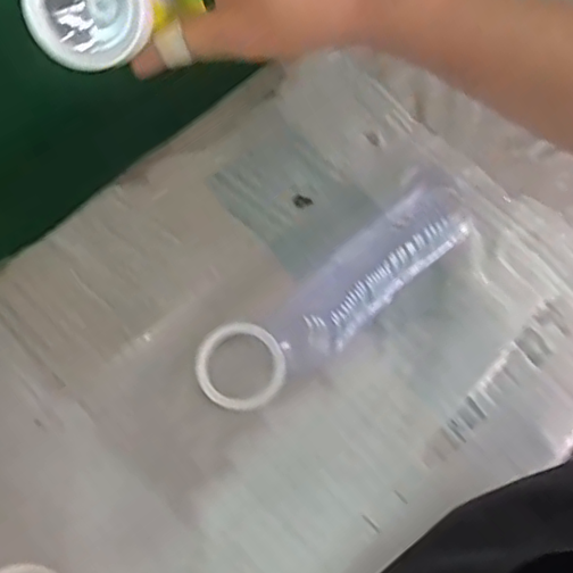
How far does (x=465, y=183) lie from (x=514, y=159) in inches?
1.60

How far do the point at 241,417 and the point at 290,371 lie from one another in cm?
4.2

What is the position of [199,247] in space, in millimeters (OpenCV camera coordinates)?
(-56, -24, 453)

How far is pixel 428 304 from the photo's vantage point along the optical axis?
0.456 m

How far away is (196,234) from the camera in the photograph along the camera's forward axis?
0.455 meters

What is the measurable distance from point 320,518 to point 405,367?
0.110 metres

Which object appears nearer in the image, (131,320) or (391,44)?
(391,44)

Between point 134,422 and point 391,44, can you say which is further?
point 134,422

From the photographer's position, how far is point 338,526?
1.306ft

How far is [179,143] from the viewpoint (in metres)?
0.478

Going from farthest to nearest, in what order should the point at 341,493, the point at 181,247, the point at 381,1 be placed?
the point at 181,247 > the point at 341,493 > the point at 381,1

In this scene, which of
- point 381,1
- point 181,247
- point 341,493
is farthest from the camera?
point 181,247

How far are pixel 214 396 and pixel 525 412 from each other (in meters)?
0.199

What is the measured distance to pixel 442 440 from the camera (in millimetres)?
419

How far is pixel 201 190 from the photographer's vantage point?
1.531 feet

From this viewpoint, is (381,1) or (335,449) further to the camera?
(335,449)

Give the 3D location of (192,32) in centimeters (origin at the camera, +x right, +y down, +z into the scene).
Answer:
(-4.8, -13.1, 36.9)

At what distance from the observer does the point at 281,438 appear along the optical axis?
0.417 metres

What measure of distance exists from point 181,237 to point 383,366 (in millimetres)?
156

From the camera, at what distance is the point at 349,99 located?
49.9 cm

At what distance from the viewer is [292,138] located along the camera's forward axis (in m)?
0.487

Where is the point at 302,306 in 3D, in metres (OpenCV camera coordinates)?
(0.011, 0.014, 0.439)

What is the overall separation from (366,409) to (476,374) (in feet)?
0.253
